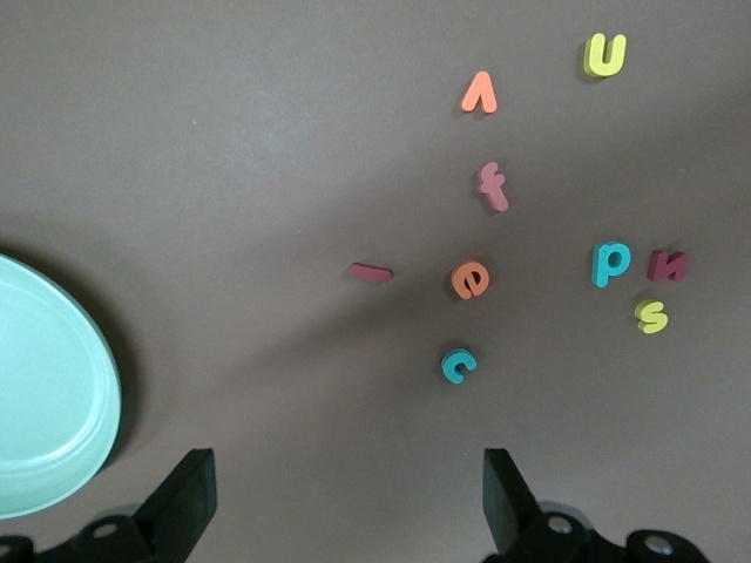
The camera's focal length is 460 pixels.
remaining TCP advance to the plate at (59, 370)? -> 144mm.
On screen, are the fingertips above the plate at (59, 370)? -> No.
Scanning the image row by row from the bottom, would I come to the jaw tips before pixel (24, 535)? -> No.
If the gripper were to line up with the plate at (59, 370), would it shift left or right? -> Left.
